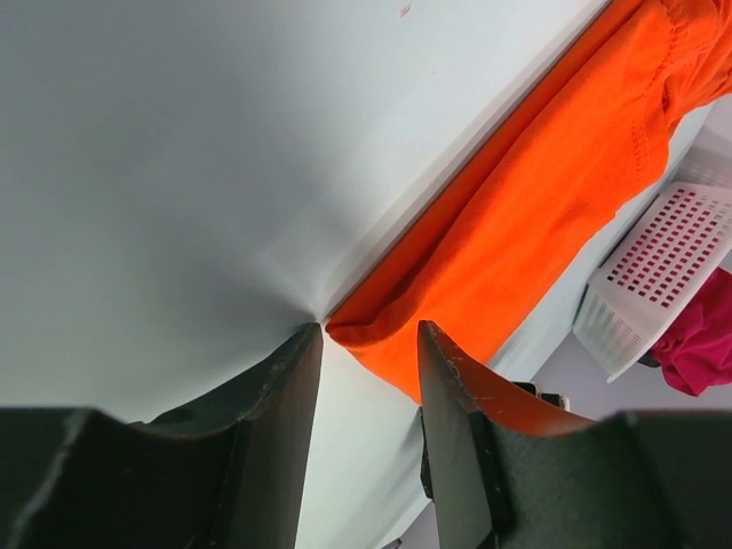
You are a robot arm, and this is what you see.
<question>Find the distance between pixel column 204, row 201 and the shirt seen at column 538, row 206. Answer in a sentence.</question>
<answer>The 3D distance between pixel column 204, row 201 and the shirt seen at column 538, row 206 comes to 16.5 cm.</answer>
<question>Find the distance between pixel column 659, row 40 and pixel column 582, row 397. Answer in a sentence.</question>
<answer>The 3D distance between pixel column 659, row 40 and pixel column 582, row 397 comes to 80.8 cm.</answer>
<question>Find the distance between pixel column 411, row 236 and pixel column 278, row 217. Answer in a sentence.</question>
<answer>The 3D distance between pixel column 411, row 236 and pixel column 278, row 217 comes to 6.2 cm.</answer>
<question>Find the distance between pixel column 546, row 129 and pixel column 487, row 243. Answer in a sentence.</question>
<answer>The 3D distance between pixel column 546, row 129 and pixel column 487, row 243 comes to 4.9 cm.</answer>
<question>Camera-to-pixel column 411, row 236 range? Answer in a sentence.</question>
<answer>The camera is separated from pixel column 411, row 236 by 16.0 cm.</answer>
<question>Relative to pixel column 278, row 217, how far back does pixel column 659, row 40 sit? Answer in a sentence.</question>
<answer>With pixel column 278, row 217 set to zero depth, pixel column 659, row 40 sits at 6.9 cm.</answer>
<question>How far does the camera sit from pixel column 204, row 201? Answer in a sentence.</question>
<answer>Pixel column 204, row 201 has a depth from the camera of 9.2 cm.</answer>
